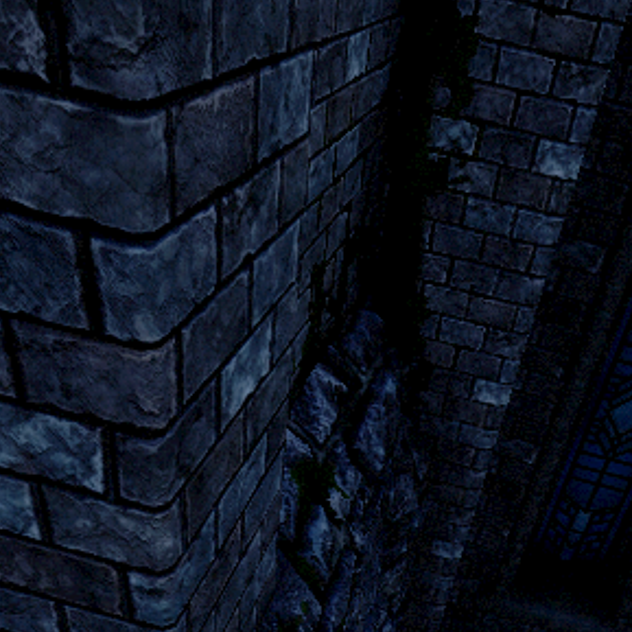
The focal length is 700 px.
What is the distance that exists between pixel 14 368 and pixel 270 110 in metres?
0.69

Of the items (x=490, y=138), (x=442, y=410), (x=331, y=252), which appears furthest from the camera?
(x=442, y=410)

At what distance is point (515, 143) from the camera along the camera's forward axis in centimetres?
378

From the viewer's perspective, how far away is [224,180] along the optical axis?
1.35 m

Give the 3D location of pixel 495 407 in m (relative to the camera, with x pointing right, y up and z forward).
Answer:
(1.19, -0.61, 4.46)

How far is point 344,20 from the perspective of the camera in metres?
2.91

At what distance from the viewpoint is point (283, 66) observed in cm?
152

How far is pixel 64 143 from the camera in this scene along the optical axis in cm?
109

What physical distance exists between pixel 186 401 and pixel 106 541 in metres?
0.37

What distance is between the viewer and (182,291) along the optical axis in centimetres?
127

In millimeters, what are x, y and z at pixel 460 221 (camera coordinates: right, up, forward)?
(839, 510, 4043)

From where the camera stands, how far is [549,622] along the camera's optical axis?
209 inches

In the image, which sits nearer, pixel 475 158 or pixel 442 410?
pixel 475 158

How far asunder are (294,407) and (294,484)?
455 millimetres

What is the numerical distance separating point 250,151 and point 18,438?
2.30 feet

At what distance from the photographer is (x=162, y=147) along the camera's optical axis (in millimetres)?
1116

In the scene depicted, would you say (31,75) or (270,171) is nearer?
(31,75)

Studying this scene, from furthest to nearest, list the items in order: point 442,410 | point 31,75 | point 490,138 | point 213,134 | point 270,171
point 442,410
point 490,138
point 270,171
point 213,134
point 31,75

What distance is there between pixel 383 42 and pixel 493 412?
2.25m

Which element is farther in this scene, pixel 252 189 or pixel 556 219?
pixel 556 219

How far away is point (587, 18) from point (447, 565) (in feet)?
12.4

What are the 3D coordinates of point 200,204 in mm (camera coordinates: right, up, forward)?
(-183, 175, 1274)

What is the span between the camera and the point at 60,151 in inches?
43.4
